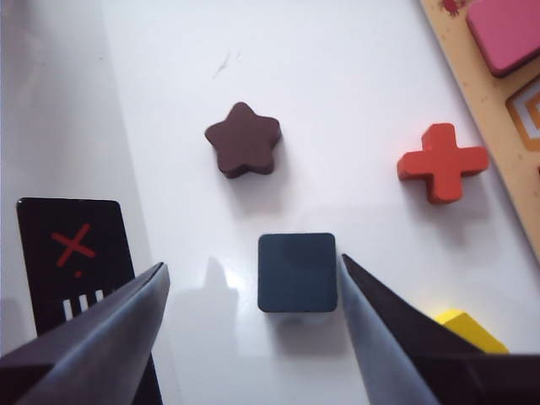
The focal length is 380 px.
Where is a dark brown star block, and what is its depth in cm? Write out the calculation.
Position in the image: (243, 138)
Edge pixels: (232, 107), (260, 174)
Size in the image = √((260 − 232)² + (174 − 107)²) = 73 px
Actual size ≈ 3.2 cm
Depth = focal length × actual size / size in the image = 380 × 3.2 / 73 = 16.7 cm
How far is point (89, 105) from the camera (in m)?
0.23
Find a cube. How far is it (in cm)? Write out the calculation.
Position in the image: (298, 271)
Edge pixels: (297, 233), (297, 313)
Size in the image = 313 − 233 = 80 px
Actual size ≈ 3.2 cm
Depth = focal length × actual size / size in the image = 380 × 3.2 / 80 = 15.2 cm
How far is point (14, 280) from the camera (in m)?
0.22
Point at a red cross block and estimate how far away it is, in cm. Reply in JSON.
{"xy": [443, 163], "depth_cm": 15.7}
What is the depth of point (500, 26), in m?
0.16
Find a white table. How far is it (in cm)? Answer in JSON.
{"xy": [337, 102], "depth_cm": 17.6}
